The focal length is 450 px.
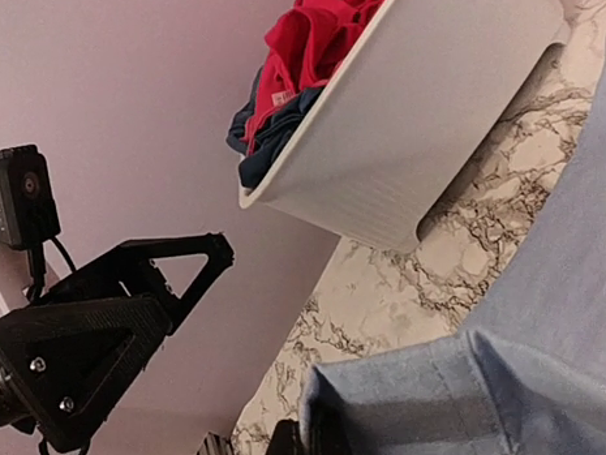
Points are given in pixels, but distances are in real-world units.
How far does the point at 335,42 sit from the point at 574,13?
24.1 centimetres

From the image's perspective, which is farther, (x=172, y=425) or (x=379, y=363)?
(x=172, y=425)

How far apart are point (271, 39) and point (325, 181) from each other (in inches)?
4.82

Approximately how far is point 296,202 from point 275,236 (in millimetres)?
264

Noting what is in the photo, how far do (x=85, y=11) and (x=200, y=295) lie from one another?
0.472 m

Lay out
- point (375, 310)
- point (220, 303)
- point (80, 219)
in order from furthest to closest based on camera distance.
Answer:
point (220, 303) → point (80, 219) → point (375, 310)

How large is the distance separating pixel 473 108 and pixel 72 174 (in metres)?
0.486

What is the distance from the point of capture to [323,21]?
1.090 feet

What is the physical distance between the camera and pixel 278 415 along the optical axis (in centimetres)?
50.5

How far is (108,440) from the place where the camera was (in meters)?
0.587

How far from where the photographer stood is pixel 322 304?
544 millimetres

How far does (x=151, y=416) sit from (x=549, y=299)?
0.567 meters

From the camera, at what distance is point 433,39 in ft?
1.029

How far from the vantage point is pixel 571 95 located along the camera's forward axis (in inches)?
12.52

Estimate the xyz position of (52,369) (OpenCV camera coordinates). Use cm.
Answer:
(-10.6, 6.2, 16.5)

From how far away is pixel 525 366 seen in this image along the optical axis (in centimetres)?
24.6

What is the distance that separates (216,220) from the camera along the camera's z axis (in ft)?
1.991

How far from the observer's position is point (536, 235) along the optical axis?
11.69 inches

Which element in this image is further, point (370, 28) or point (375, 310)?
point (375, 310)

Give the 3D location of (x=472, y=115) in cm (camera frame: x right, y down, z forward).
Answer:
(14.5, -9.4, 35.7)

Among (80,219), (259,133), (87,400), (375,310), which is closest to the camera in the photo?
(87,400)

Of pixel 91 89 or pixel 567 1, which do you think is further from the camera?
pixel 91 89

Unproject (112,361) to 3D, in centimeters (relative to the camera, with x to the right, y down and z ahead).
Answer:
(-7.8, 5.6, 16.8)
